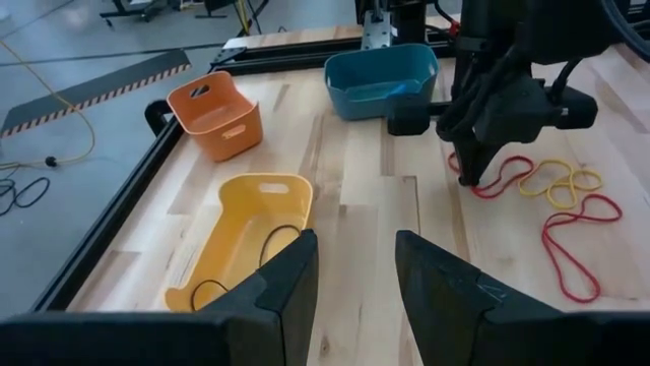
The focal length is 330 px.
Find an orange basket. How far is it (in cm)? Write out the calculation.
Location: (216, 112)
Edge pixels: (188, 133), (248, 98)
Apparent size = √((248 − 188)² + (133 − 98)²) = 69 px
Real size ≈ 11.0 cm
Distance = focal length × real size ÷ apparent size = 330 × 11.0 ÷ 69 = 52.6 cm
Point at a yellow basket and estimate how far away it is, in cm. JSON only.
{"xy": [244, 220], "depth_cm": 36.7}
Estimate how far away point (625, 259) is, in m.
0.283
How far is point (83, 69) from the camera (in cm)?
306.6
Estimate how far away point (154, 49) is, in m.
3.135
